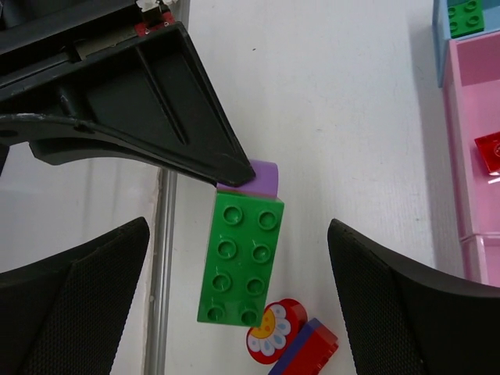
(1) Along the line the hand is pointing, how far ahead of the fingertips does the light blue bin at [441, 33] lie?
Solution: 18.1 cm or so.
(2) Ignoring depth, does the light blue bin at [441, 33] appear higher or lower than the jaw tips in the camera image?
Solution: The light blue bin at [441, 33] is higher in the camera image.
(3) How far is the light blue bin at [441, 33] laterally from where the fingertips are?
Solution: Best guess: 16.4 cm to the right.
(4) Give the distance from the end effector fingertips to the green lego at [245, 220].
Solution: I estimate 1.1 cm.
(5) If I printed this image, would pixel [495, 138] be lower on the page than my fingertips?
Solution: No.
